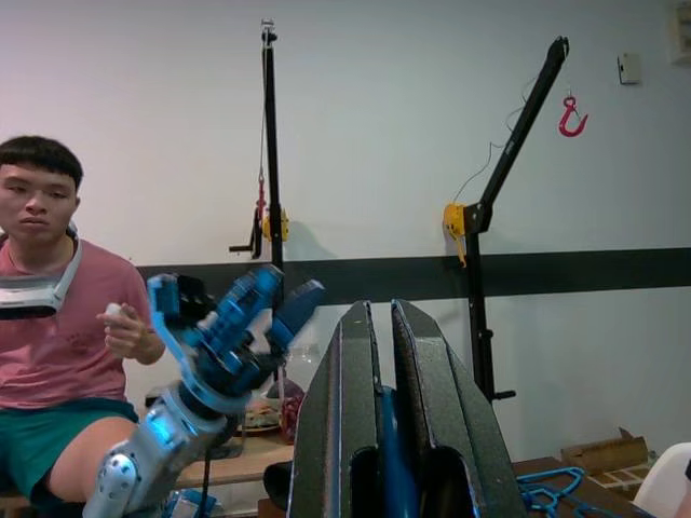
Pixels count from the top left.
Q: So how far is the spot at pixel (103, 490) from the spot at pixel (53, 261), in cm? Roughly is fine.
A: 86 cm
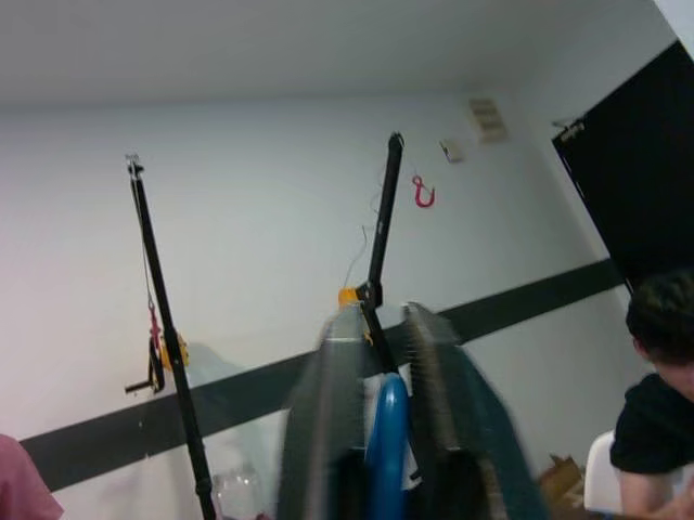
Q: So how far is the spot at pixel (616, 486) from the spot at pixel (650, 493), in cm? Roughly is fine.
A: 7 cm
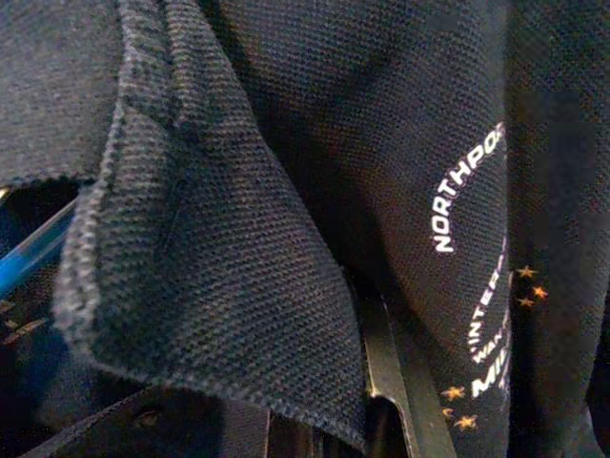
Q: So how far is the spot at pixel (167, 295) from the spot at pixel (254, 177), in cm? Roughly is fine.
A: 2 cm
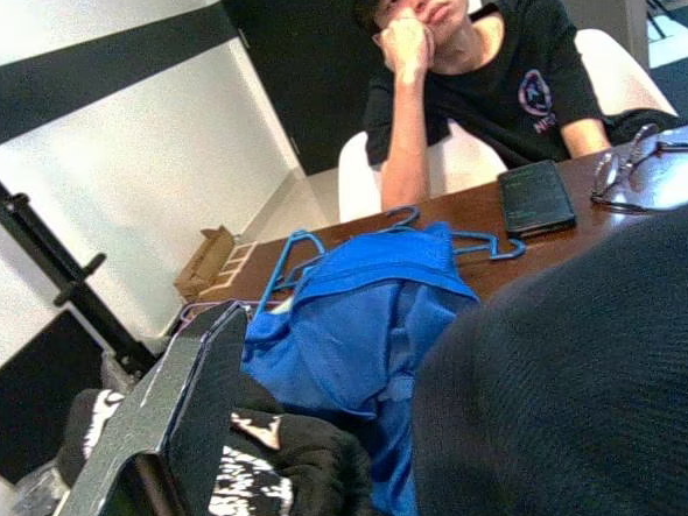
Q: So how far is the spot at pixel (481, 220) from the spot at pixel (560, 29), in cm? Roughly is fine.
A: 46 cm
